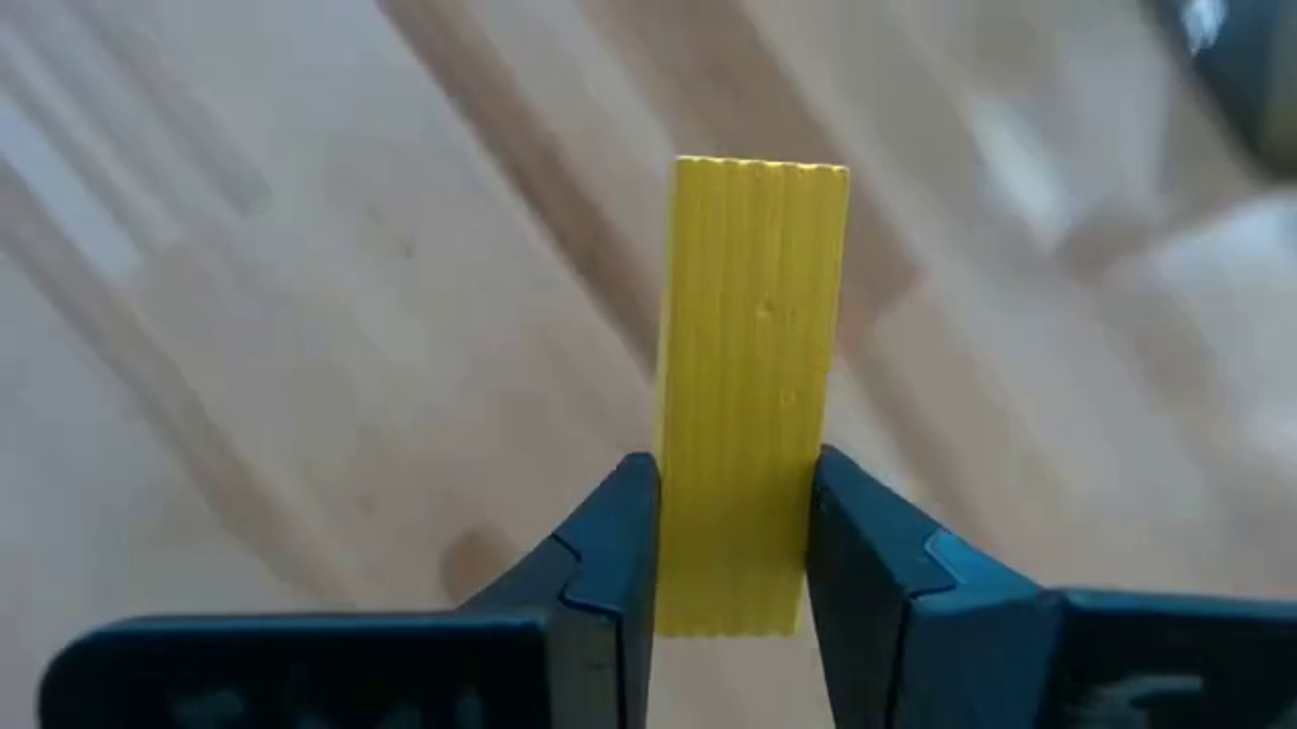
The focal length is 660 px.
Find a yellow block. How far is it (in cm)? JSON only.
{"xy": [758, 211], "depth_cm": 8.9}
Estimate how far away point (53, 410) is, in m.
0.141
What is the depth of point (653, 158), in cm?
18.0
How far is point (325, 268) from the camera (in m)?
0.157
